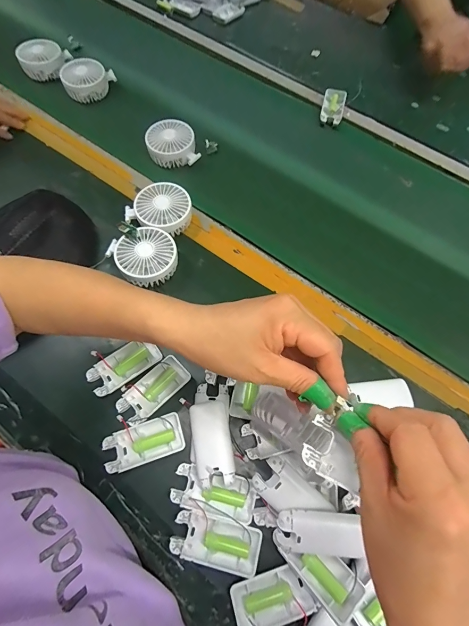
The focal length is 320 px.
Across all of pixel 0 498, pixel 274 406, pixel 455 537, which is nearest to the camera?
pixel 455 537

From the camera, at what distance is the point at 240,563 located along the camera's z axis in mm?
342

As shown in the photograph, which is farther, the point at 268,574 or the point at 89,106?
the point at 89,106

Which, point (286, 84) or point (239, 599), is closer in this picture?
point (239, 599)

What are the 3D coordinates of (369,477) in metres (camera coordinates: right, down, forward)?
(0.082, 0.100, 0.195)

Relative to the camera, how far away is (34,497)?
23.8 cm

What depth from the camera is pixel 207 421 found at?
38.2cm

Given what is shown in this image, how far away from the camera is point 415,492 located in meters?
0.16

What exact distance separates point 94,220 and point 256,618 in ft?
1.86

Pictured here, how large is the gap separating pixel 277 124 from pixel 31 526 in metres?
0.76

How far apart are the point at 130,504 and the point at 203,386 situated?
0.15 meters

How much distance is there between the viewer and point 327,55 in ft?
2.43

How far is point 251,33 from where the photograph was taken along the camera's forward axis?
804 millimetres

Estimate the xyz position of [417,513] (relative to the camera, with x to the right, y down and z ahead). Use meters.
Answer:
(0.090, 0.099, 0.158)

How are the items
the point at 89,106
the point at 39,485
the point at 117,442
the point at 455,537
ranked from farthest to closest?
the point at 89,106
the point at 117,442
the point at 39,485
the point at 455,537

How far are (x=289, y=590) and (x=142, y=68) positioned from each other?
2.940ft

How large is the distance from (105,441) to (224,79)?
710mm

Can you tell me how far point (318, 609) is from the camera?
0.32 meters

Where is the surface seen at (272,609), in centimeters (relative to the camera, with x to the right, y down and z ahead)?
(3.9, 30.2, 32.6)

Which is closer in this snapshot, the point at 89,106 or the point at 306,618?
the point at 306,618

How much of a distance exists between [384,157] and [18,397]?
0.75 m

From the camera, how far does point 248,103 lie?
2.229 feet

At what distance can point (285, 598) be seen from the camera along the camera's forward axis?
32.8 centimetres
